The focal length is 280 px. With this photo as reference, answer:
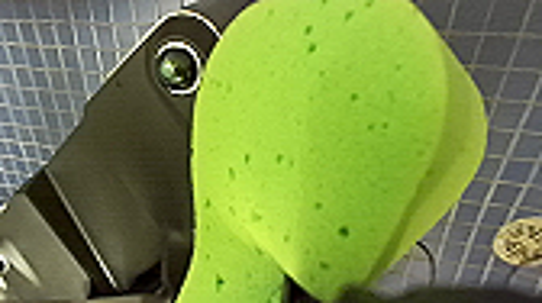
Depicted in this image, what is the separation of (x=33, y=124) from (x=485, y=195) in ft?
3.54

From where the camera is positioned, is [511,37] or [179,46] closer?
[179,46]

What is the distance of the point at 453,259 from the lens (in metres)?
0.62

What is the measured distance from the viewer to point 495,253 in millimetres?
597

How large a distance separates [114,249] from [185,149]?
25.6cm

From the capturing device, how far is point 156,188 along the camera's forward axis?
14.00 inches

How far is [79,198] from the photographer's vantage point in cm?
46.0

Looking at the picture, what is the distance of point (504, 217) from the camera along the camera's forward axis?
566mm

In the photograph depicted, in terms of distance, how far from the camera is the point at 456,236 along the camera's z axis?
1.962 ft

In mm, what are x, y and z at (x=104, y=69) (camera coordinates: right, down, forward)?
(-351, -188, 621)

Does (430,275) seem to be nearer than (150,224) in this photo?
No

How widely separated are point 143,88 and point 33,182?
30.3 cm

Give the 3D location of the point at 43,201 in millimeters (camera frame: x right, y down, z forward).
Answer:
(-357, 77, 455)

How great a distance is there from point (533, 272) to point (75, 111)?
3.642 ft

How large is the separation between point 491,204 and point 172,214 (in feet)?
2.00

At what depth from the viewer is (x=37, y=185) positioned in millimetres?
458

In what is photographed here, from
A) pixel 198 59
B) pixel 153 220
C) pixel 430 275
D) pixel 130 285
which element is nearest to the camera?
pixel 198 59

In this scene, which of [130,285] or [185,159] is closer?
[185,159]

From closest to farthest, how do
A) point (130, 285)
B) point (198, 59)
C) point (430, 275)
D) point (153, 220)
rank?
point (198, 59) → point (153, 220) → point (130, 285) → point (430, 275)

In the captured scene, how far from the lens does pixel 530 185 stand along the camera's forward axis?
53.1 centimetres

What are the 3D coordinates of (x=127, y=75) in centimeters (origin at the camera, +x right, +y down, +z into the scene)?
(-15.4, -8.9, 31.8)

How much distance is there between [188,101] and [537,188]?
654 mm

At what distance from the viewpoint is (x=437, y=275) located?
63.6cm
